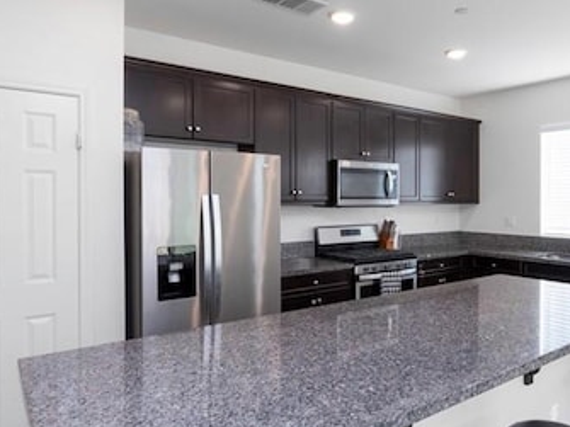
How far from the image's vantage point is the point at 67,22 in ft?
9.41

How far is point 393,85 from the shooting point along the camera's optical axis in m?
5.02

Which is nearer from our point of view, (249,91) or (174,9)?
(174,9)

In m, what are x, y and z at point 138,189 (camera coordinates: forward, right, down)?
(2.99, -0.80, -0.14)

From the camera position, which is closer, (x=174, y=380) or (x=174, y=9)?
(x=174, y=380)

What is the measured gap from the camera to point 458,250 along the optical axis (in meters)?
4.93

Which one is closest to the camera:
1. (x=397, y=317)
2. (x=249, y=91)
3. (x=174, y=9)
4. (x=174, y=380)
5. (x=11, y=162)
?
(x=174, y=380)

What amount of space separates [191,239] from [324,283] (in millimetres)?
1183

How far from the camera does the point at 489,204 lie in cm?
522

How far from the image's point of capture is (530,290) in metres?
2.50

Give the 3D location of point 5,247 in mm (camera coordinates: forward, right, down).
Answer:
(2773, -1370, 171)

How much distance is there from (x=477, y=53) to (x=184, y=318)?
297cm

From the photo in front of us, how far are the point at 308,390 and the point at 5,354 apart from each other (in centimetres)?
209

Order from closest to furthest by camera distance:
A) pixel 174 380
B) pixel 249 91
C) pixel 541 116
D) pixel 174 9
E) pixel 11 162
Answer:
pixel 174 380
pixel 11 162
pixel 174 9
pixel 249 91
pixel 541 116

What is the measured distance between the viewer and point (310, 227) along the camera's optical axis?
14.9ft

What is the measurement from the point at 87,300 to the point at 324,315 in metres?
1.48

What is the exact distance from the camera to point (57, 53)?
112 inches

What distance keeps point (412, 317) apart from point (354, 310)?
11.4 inches

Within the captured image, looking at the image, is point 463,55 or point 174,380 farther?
point 463,55

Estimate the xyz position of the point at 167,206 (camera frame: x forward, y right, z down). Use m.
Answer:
(3.01, -0.65, -0.04)

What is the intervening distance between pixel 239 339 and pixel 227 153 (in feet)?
5.40

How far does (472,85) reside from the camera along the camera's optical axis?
4.85m

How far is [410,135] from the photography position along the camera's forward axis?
15.6ft
